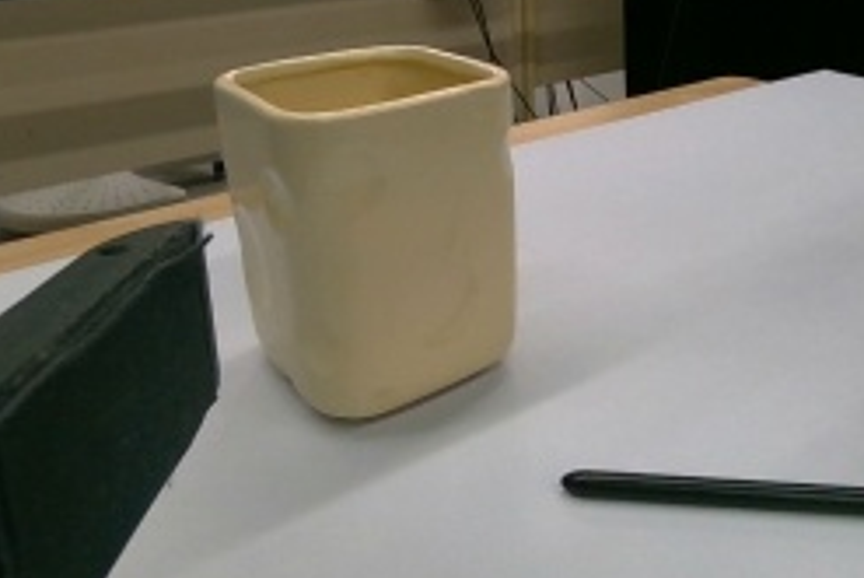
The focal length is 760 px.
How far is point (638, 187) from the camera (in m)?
0.450
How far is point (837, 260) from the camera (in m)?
0.356
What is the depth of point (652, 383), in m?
0.273
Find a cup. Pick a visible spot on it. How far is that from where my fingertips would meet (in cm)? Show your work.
Where the fingertips would meet: pixel (559, 249), depth ≈ 11.4 cm
Cup: pixel (362, 131), depth ≈ 21.7 cm
Forward = object depth − fingertip depth = 21.7 − 11.4 = 10.3 cm
Right of the fingertips ≈ -4.7 cm
Down from the fingertips ≈ -2.7 cm
Distance = √(forward² + right² + down²) = √(10.3² + (-4.7)² + (-2.7)²) = 11.6 cm
